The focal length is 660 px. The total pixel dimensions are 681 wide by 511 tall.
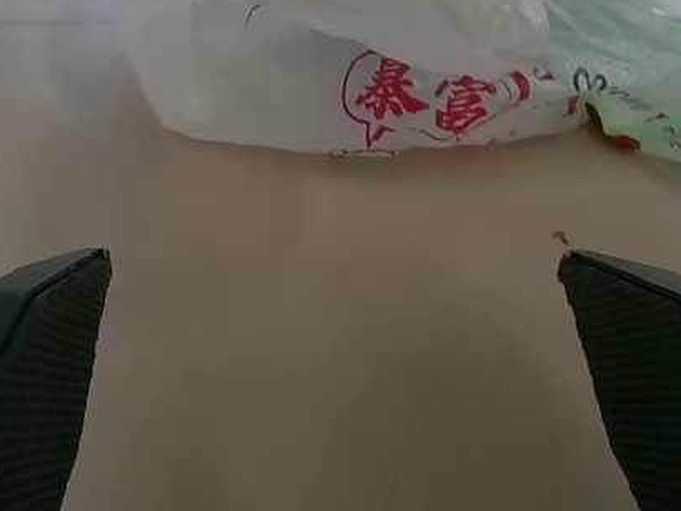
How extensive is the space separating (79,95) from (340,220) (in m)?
0.106

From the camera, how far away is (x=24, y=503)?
2.64 inches

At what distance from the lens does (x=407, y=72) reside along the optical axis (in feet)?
0.704

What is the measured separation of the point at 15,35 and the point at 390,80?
0.156m

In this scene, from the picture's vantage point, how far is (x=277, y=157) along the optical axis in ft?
0.763

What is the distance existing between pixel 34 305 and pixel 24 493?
20 mm

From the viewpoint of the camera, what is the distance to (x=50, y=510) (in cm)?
7.5

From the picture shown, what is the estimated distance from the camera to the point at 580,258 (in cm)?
10.5

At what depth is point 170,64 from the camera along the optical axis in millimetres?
202

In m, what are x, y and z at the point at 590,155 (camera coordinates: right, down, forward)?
(0.109, -0.044, 0.303)

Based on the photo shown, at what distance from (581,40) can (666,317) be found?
25.0 centimetres

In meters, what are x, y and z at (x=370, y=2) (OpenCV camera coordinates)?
(0.008, -0.070, 0.182)

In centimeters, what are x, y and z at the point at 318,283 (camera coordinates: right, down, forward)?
(-0.7, 0.8, 18.8)

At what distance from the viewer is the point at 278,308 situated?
0.175 metres

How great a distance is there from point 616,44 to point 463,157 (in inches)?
3.71

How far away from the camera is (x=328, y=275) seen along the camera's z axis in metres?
0.193

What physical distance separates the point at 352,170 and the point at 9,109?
12.2cm

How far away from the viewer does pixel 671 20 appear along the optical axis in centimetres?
29.7
